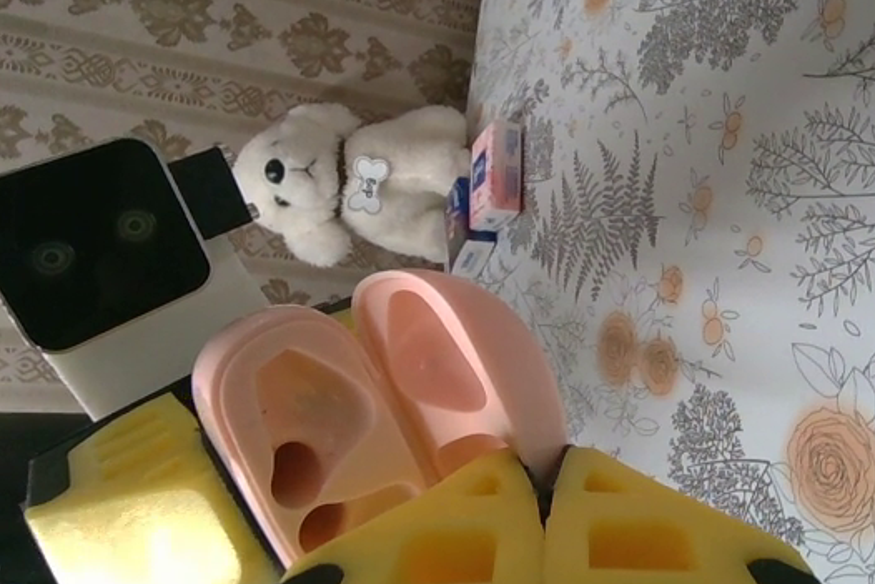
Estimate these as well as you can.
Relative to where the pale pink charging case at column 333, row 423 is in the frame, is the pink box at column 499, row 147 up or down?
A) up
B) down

A)

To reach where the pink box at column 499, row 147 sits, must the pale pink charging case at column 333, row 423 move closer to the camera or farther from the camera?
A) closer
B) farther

B)

